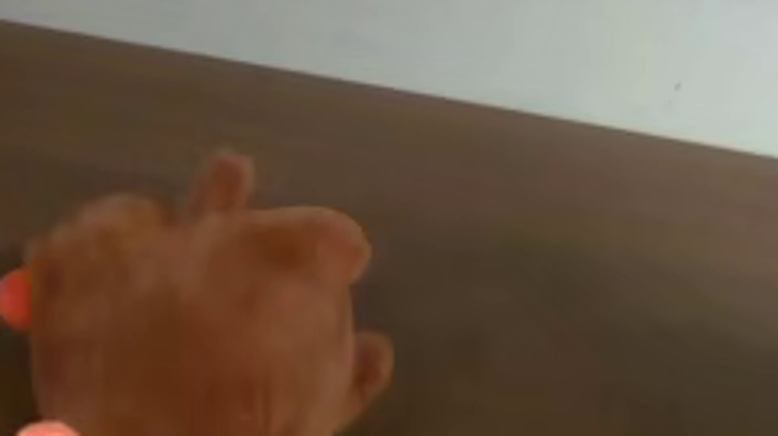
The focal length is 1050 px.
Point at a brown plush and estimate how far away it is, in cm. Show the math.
Pixel: (204, 360)
Edges: (35, 395), (363, 266)
Apparent size = √((363 − 35)² + (395 − 266)²) = 352 px
Physical size ≈ 10.2 cm
Depth = focal length × physical size / apparent size = 1050 × 10.2 / 352 = 30.4 cm
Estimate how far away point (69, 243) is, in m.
0.327
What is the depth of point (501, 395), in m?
0.397
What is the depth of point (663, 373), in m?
0.425
